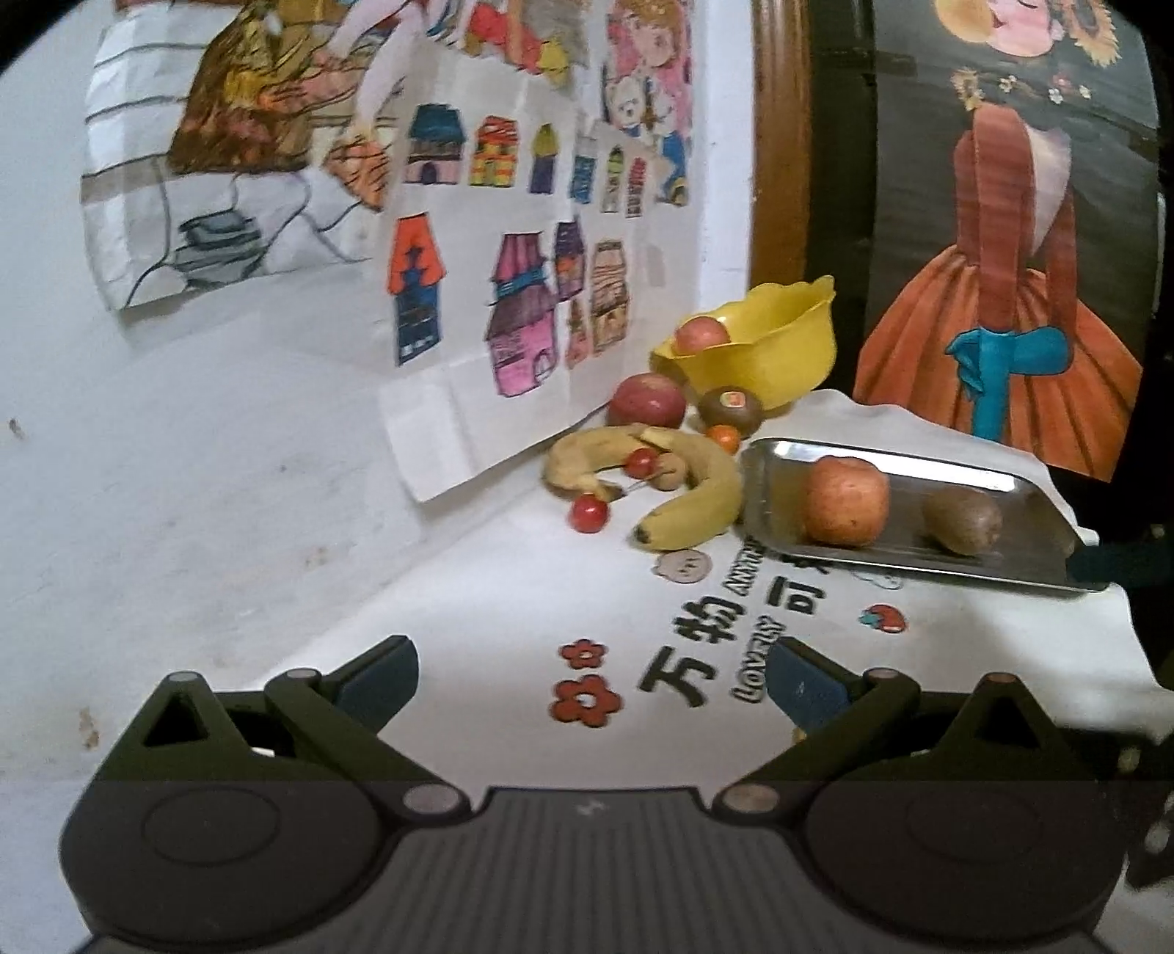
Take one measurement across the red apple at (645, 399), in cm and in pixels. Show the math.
True size ≈ 6.9 cm
Opposite edges: (611, 398), (686, 401)
Apparent size = √((686 − 611)² + (401 − 398)²) = 75 px
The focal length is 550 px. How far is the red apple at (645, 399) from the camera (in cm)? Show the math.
Distance = focal length × true size / apparent size = 550 × 6.9 / 75 = 50.6 cm
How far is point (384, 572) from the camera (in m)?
0.294
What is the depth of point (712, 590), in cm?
30.6
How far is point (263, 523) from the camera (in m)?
0.216
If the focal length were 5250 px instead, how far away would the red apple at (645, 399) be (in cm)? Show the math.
Distance = focal length × true size / apparent size = 5250 × 6.9 / 75 = 483.0 cm
